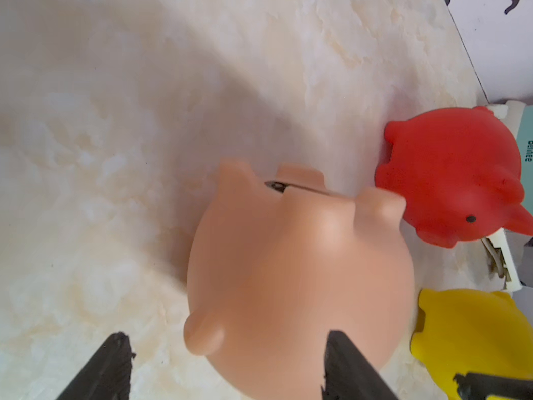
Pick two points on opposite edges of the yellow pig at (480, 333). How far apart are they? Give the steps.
True size ≈ 11.0 cm
Opposite edges: (428, 372), (516, 307)
Size in pixels = √((516 - 428)² + (372 - 307)²) = 109 px
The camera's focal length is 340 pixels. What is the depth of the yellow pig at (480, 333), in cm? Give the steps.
Distance = focal length · true size / size in pixels = 340 · 11.0 / 109 = 34.3 cm
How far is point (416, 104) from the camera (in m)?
0.395
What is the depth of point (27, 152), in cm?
14.8
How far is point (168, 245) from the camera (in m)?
0.191
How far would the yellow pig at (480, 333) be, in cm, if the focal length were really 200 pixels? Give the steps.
Distance = focal length · true size / size in pixels = 200 · 11.0 / 109 = 20.2 cm
